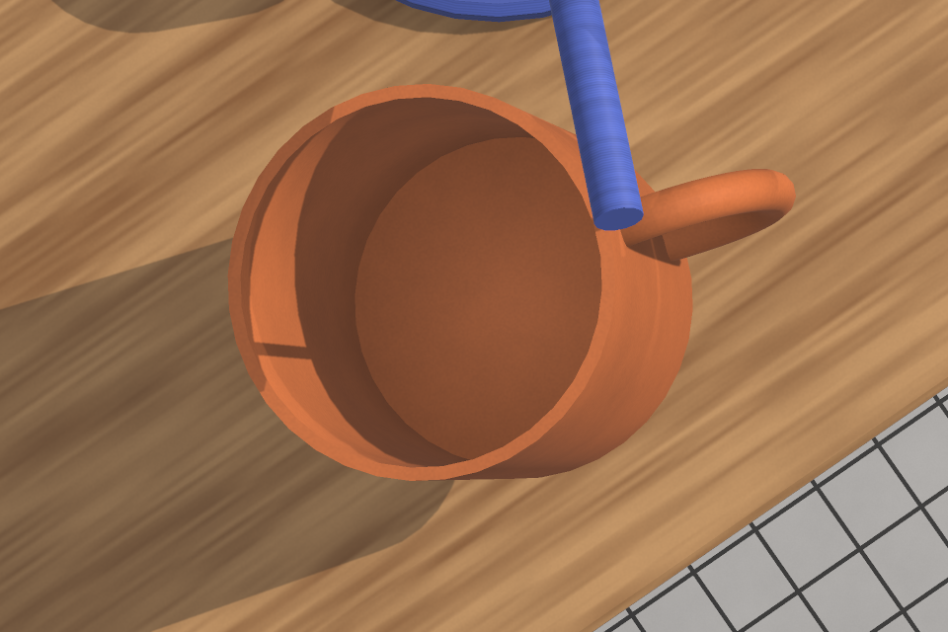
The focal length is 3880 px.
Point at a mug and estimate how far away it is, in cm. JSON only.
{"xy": [466, 287], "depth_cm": 98.1}
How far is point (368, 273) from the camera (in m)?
0.987
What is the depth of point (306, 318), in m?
0.937
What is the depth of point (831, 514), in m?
1.965
